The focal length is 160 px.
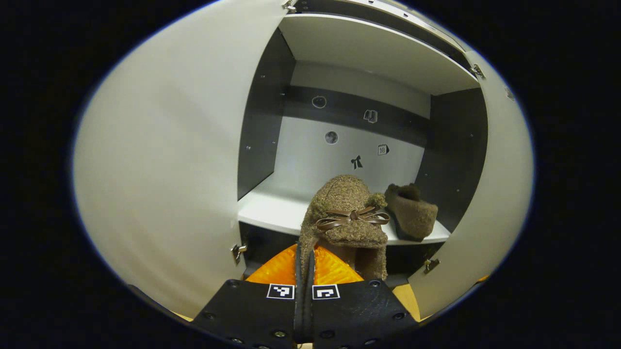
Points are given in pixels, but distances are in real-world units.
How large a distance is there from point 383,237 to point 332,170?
382 millimetres

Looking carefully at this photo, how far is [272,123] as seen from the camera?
38.1cm

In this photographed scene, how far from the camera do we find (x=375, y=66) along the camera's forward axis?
322 mm

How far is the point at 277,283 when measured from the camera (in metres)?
0.071

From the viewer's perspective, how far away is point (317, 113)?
439 mm

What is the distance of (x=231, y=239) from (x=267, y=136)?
28.2 cm

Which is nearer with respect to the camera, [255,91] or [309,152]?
[255,91]

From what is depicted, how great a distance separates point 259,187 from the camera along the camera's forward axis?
0.372 metres

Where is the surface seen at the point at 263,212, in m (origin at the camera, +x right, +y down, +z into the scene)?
(-0.085, 0.075, 0.270)

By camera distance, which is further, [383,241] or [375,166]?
[375,166]

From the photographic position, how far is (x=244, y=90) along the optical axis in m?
0.193

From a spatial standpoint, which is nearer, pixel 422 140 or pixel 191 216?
pixel 191 216

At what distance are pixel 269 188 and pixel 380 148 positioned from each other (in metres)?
0.367

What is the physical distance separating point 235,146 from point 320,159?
301 mm

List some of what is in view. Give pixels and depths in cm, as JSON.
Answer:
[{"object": "fuzzy bow slipper", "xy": [347, 218], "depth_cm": 13.3}, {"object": "cabinet shelf", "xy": [264, 211], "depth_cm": 27.4}]

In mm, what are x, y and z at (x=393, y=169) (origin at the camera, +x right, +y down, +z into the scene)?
(285, -26, 474)

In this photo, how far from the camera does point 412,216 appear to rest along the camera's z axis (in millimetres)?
205

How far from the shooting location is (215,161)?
0.182 meters
